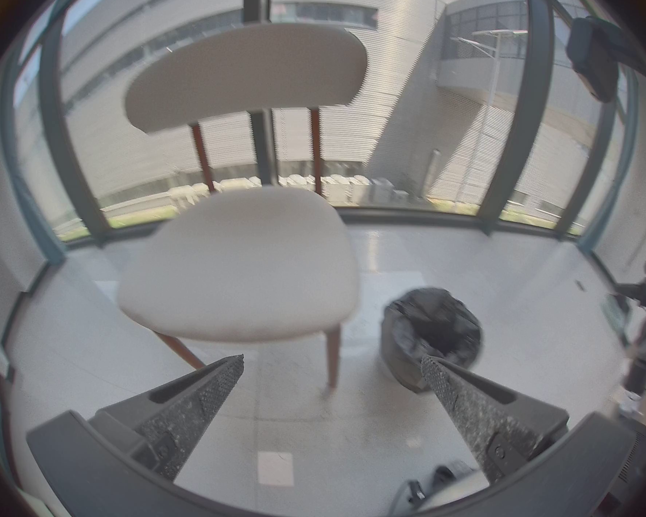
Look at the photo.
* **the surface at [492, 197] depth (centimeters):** 99.3
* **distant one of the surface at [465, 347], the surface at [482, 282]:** surface at [482, 282]
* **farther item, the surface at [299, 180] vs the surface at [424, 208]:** surface at [424, 208]
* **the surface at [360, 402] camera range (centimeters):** 44.2
